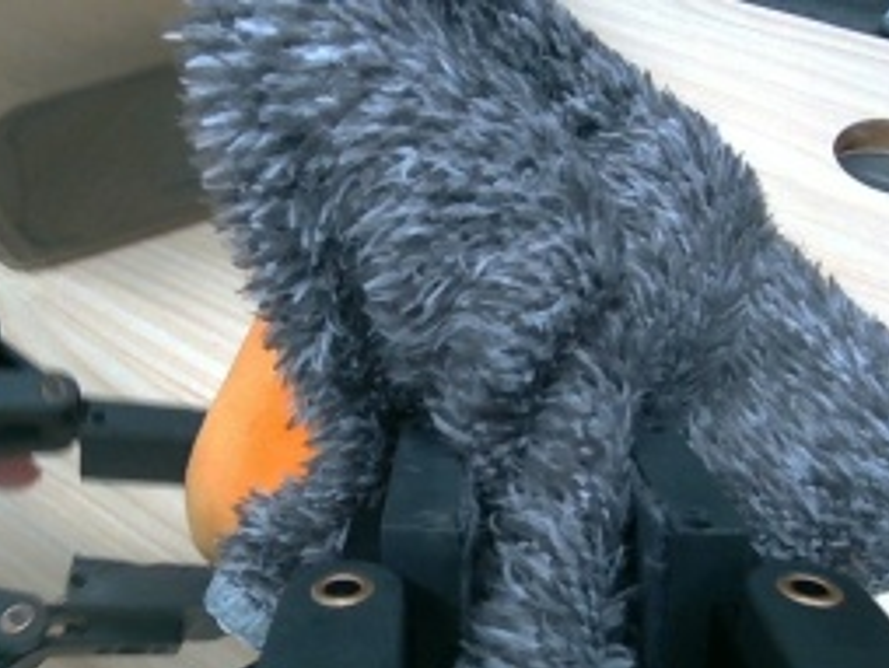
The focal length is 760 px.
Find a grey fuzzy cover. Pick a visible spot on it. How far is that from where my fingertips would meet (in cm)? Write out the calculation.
Where the fingertips would meet: at (528, 463), depth ≈ 11.2 cm
Grey fuzzy cover: at (533, 281), depth ≈ 8.6 cm
Ahead = object depth − fingertip depth = 8.6 − 11.2 = -2.6 cm
Right of the fingertips ≈ -0.1 cm
Down from the fingertips ≈ -2.2 cm
Total distance = √(ahead² + right² + down²) = √((-2.6)² + (-0.1)² + (-2.2)²) = 3.4 cm
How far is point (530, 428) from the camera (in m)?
0.087
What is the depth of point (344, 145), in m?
0.086
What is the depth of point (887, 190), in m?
0.311
